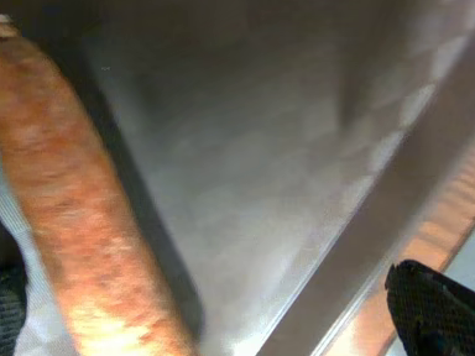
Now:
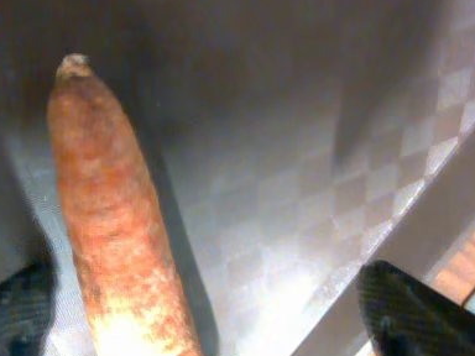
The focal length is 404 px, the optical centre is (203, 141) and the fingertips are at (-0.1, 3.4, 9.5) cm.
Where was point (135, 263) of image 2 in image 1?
[91, 233]
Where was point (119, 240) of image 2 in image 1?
[70, 209]
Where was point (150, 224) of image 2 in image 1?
[104, 191]
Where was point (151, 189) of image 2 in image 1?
[102, 155]
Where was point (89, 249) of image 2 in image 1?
[40, 221]
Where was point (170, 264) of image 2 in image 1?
[133, 232]
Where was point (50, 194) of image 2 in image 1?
out of view
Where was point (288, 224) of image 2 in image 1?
[273, 186]
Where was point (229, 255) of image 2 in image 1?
[205, 221]
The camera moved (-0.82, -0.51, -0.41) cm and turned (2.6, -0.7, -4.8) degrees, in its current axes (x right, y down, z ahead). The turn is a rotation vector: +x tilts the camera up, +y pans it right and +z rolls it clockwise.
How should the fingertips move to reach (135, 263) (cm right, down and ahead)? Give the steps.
Same point in image 1: (91, 233)
Lens distortion: small
With the camera's turn undone = (91, 233) rotated by (-2.6, 0.7, 4.8) degrees = (87, 243)
Shift in x = 87 - 135 = -48 px
Pixels from centre = 87 - 203 = -116 px
Depth = (focal length · move right - pixels from centre · move ahead) / shift = (404 · (-0.82) - (-116) · (-0.41)) / (-48) = (-331.28 - 47.56) / (-48) = -378.84 / (-48) = 7.9 cm
Right of the camera = (x - centre x) · depth / focal length = (135 - 203) · 7.9 / 404 = -1.3 cm
Down from the camera = (y - centre y) · depth / focal length = (263 - 141) · 7.9 / 404 = 2.4 cm
Offset = (right, down, depth) - fingertips = (-1.3, 2.4, 7.9) - (-0.1, 3.4, 9.5) = (-1.2, -1.0, -1.6) cm
Between the fingers? maybe
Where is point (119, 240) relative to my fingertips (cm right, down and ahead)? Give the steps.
Same point in image 1: (70, 209)
Lens distortion: small
With the camera's turn undone = (70, 209) rotated by (-2.6, 0.7, 4.8) degrees = (68, 216)
Shift in x = 68 - 119 = -51 px
Pixels from centre = 68 - 203 = -135 px
Depth = (focal length · move right - pixels from centre · move ahead) / shift = (404 · (-0.82) - (-135) · (-0.41)) / (-51) = (-331.28 - 55.35) / (-51) = -386.63 / (-51) = 7.6 cm
Right of the camera = (x - centre x) · depth / focal length = (119 - 203) · 7.6 / 404 = -1.6 cm
Down from the camera = (y - centre y) · depth / focal length = (240 - 141) · 7.6 / 404 = 1.9 cm
Offset = (right, down, depth) - fingertips = (-1.6, 1.9, 7.6) - (-0.1, 3.4, 9.5) = (-1.5, -1.5, -1.9) cm
Between the fingers? no
